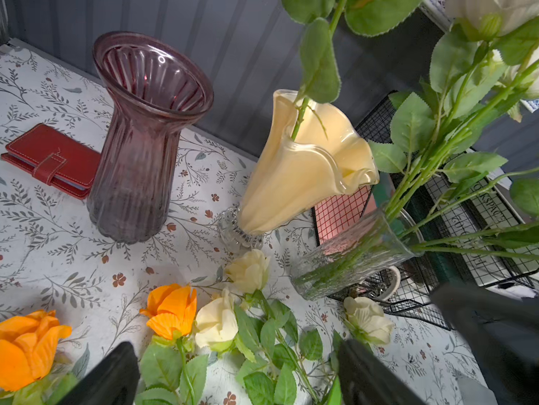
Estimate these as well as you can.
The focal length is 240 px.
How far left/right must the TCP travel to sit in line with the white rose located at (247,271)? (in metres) right by 0.016 metres
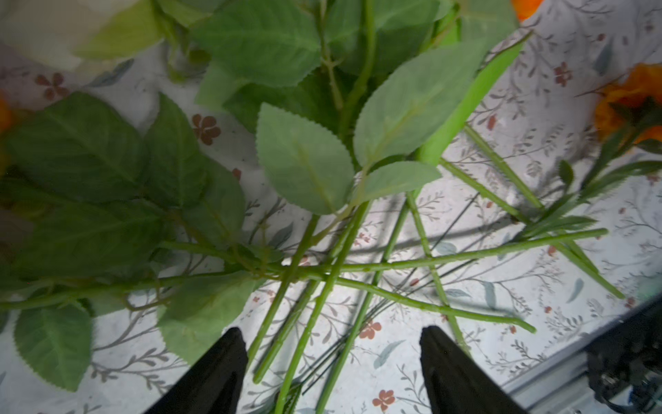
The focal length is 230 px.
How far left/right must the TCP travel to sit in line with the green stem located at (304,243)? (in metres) left by 0.013 metres
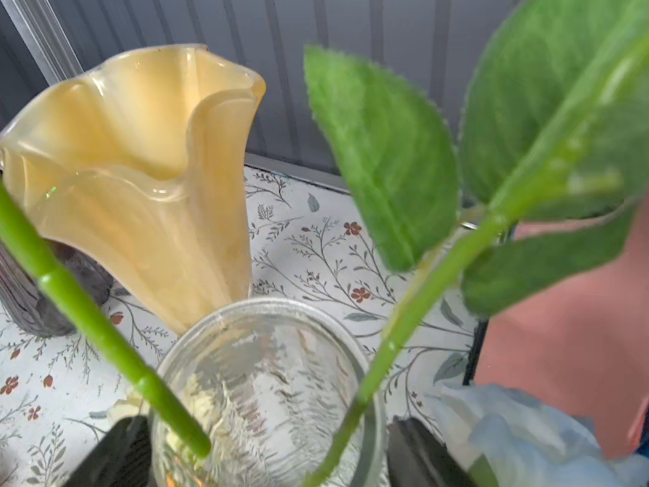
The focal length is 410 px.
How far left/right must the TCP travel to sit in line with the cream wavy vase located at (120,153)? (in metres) left by 0.102 metres
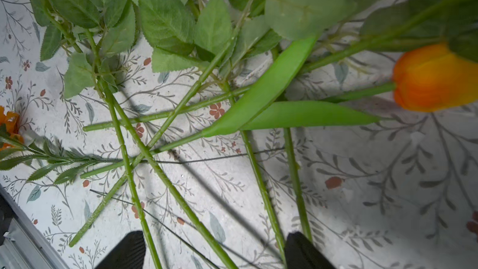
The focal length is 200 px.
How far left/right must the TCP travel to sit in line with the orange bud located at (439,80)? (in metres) right by 0.111 metres
